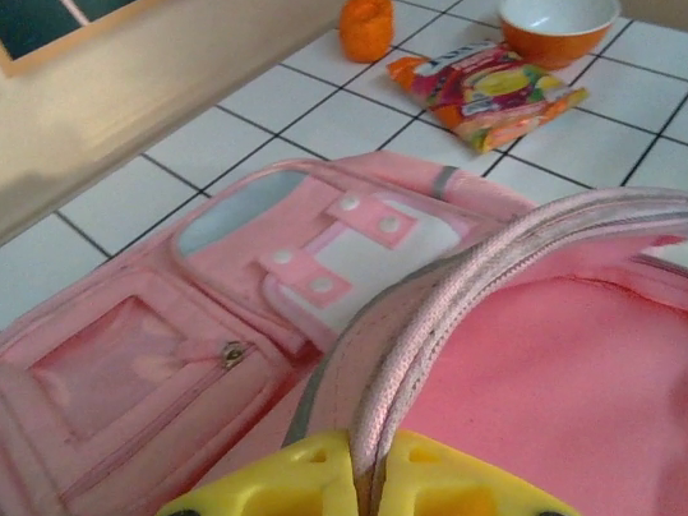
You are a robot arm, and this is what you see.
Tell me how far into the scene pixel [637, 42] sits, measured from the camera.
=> 56.1 cm
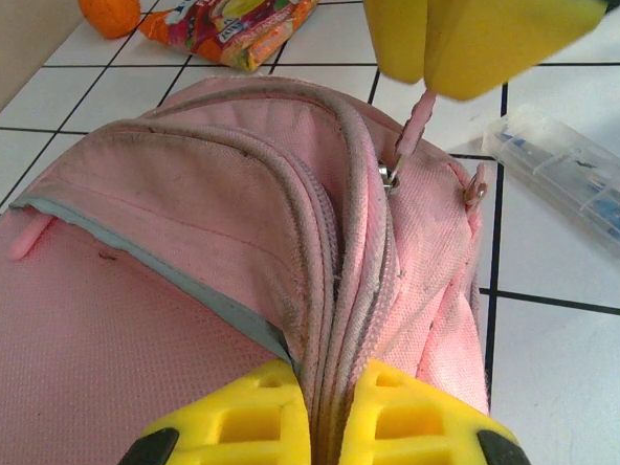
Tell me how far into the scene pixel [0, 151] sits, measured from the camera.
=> 40.4 cm
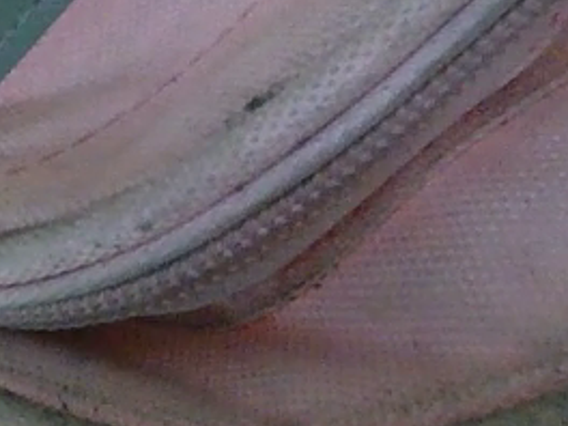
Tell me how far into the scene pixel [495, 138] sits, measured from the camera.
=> 7.7 cm
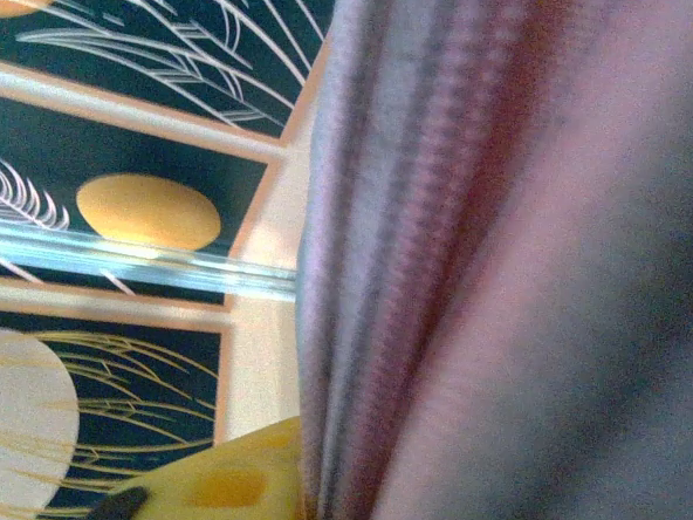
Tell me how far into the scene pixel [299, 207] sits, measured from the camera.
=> 61.5 cm
